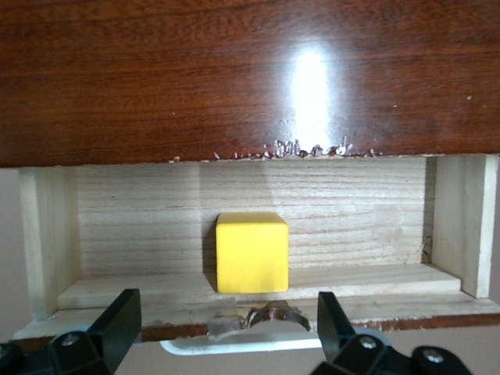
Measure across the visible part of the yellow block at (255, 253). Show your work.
Real size ~ 4.9 cm
Edge pixels: (217, 253), (287, 253)
Size in the image = 287 - 217 = 70 px
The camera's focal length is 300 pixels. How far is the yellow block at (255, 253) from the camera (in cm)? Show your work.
Distance = focal length * real size / size in the image = 300 * 4.9 / 70 = 21.0 cm
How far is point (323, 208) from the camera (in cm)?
25.8
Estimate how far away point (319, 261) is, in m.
0.261
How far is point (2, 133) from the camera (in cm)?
15.7
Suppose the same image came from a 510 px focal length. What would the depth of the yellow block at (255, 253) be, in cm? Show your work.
Distance = focal length * real size / size in the image = 510 * 4.9 / 70 = 35.7 cm
